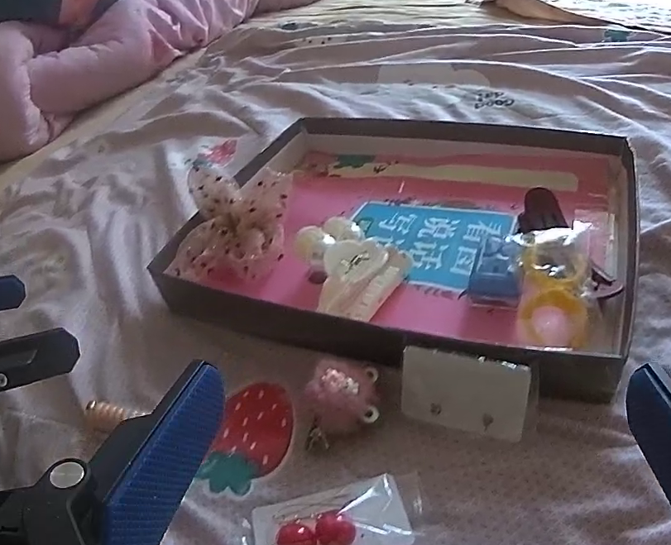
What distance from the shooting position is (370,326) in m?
0.258

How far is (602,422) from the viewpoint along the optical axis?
21.6cm

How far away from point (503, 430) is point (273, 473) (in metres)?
0.114

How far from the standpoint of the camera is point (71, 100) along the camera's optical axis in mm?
794

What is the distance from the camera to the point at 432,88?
55.8 cm

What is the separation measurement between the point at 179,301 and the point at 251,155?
0.719ft

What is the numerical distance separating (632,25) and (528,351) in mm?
733

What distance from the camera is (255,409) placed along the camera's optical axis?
0.902ft

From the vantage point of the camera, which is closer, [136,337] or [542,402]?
[542,402]

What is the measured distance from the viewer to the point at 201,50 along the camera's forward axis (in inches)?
38.71

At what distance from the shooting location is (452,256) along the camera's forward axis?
0.334 metres

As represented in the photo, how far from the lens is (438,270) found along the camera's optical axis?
1.074 feet

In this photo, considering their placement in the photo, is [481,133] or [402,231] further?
[481,133]

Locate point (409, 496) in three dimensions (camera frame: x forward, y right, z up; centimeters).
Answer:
(21.7, 3.1, -10.4)

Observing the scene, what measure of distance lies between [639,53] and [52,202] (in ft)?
2.476

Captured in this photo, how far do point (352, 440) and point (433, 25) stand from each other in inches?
27.67

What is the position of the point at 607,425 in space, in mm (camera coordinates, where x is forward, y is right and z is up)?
(214, 129, -78)

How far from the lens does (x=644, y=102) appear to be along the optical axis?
0.439 metres

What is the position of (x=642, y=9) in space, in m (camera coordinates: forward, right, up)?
(0.727, 0.558, 0.491)

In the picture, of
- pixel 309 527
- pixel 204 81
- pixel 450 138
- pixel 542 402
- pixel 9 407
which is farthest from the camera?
pixel 204 81

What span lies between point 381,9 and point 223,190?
794 millimetres

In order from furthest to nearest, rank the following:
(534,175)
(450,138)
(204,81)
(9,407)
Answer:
(204,81), (450,138), (534,175), (9,407)

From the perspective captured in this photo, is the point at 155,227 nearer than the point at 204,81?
Yes
